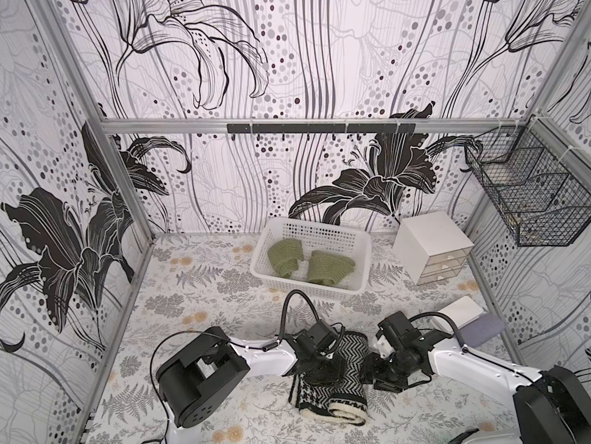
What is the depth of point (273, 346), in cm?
61.0
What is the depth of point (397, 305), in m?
1.044
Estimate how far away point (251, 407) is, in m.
0.852
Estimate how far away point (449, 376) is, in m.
0.597
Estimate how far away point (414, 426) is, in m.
0.817
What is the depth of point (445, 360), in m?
0.590
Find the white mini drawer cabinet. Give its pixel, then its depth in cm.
(431, 247), 99.9 cm
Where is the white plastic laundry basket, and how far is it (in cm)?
(337, 258), 105.3 cm
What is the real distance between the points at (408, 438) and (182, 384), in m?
0.585
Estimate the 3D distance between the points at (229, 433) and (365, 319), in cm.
48.6
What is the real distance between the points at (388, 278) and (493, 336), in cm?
33.6
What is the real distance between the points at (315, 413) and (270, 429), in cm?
11.8
